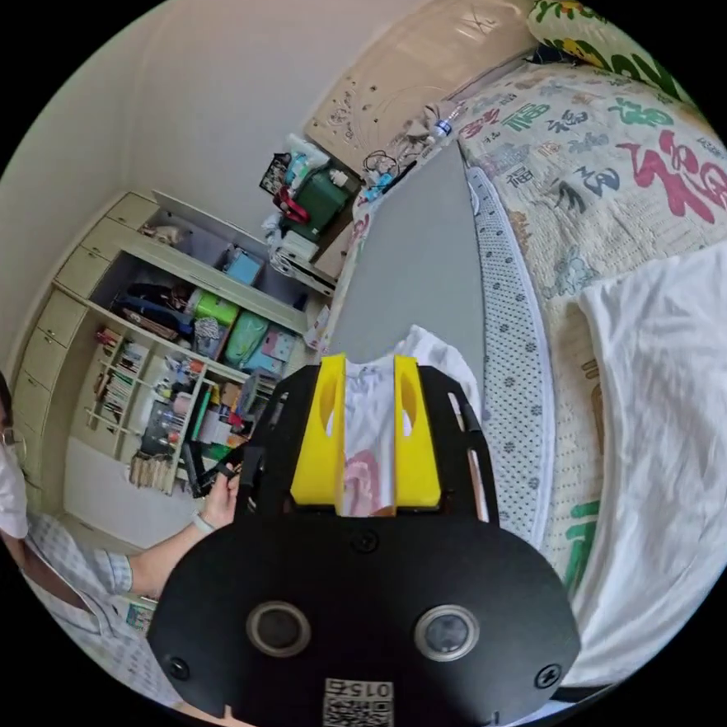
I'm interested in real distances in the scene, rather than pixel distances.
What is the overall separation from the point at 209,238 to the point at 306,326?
64.62 inches

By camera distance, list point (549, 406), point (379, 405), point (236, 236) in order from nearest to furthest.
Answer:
1. point (549, 406)
2. point (379, 405)
3. point (236, 236)

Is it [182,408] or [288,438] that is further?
[182,408]

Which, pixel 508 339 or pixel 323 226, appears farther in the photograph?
pixel 323 226

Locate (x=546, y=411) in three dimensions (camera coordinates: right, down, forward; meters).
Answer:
(0.180, 0.047, 0.186)

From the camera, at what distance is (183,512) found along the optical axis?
5.770ft

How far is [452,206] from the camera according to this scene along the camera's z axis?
47.2 cm

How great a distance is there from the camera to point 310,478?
0.065 meters

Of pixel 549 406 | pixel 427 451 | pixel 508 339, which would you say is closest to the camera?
pixel 427 451

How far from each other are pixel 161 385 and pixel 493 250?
299.3 cm

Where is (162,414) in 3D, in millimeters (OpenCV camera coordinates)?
(-1960, 487, 1759)

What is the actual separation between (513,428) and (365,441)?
0.814 feet

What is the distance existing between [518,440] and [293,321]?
8.090 feet

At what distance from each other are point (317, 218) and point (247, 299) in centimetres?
109.6

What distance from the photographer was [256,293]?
230.3 centimetres

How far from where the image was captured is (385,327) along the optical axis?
0.498 metres

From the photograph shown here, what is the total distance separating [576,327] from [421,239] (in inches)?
17.47

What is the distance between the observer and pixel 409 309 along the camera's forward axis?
1.474 ft

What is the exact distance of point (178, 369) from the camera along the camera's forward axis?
205.4 centimetres

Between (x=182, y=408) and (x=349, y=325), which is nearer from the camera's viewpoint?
(x=349, y=325)

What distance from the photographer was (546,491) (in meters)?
0.155

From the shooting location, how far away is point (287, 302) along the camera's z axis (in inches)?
110.44

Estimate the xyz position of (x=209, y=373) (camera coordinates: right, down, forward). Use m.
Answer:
(-1.526, 0.099, 2.037)
